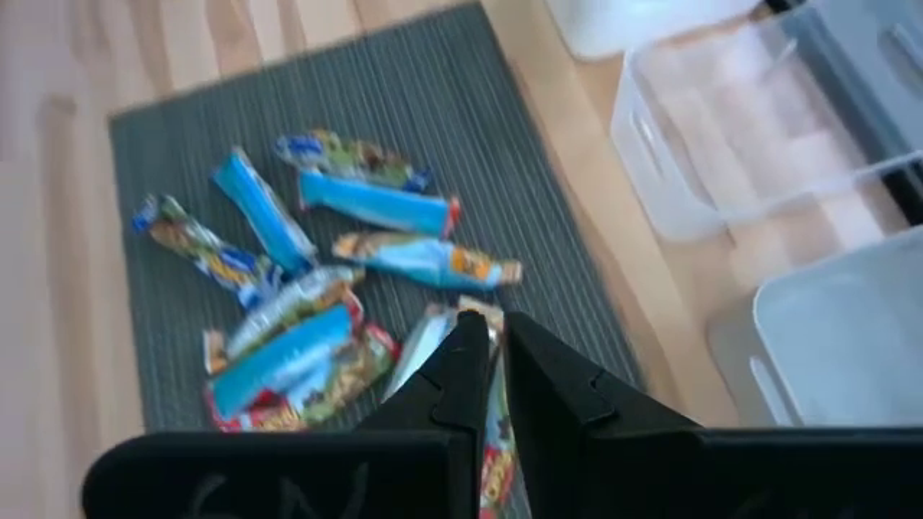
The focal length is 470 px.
Input: Robot self-check: advance 290mm in gripper direction; still short of the white bin at (818, 345)?
Output: nope
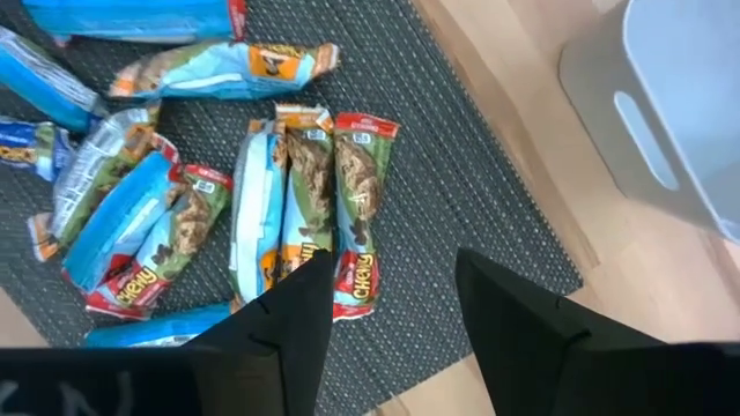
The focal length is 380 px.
Input: Robot self-check: advance 88mm in gripper direction; still short of the white bin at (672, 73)?
Output: yep
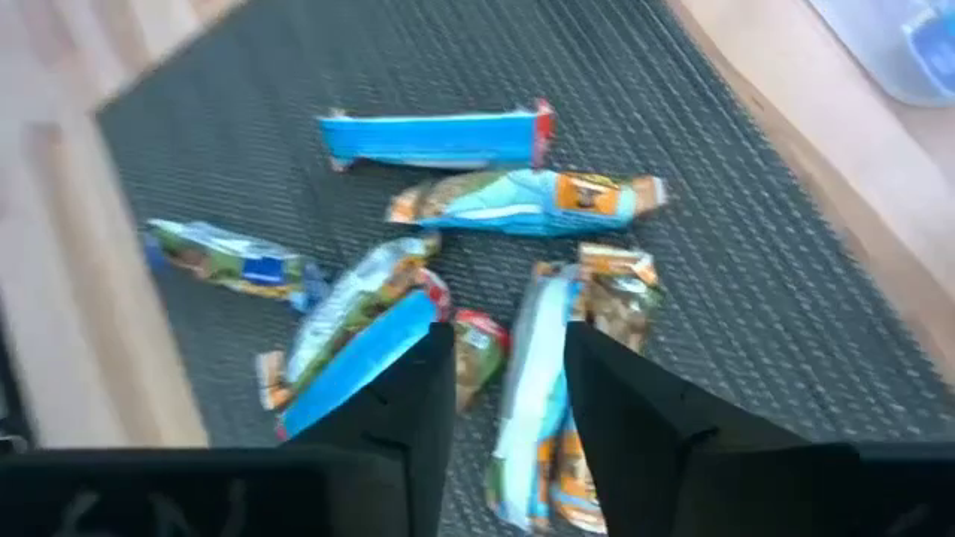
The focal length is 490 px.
Input: Robot self-check: advance 100mm in gripper direction; still short of the white plastic bin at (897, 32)?
Output: yep
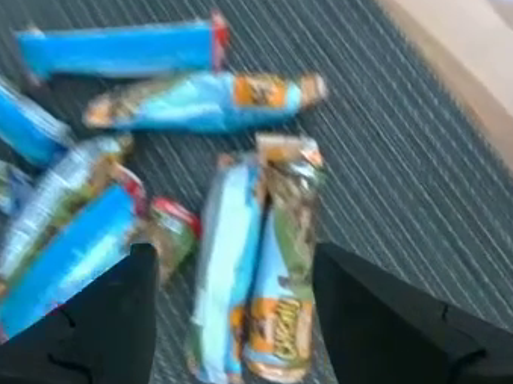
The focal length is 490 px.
Input: Robot self-check: advance 90mm in gripper direction; still short of the wrapper at (211, 103)?
Output: yep
